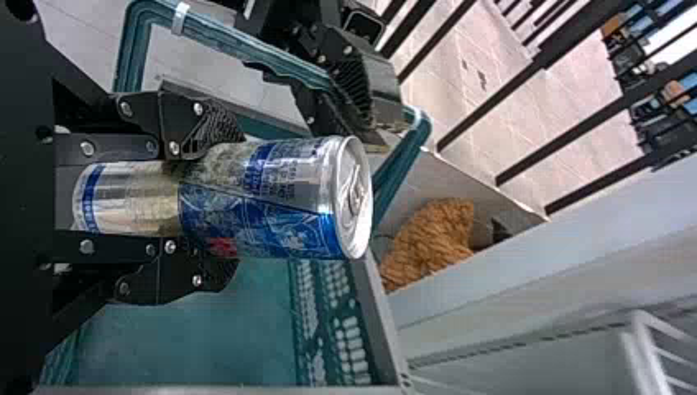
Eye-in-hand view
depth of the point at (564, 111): 216.0cm.
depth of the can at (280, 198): 13.4cm.
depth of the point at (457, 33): 185.8cm.
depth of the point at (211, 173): 14.6cm.
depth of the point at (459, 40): 182.1cm.
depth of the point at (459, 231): 122.6cm.
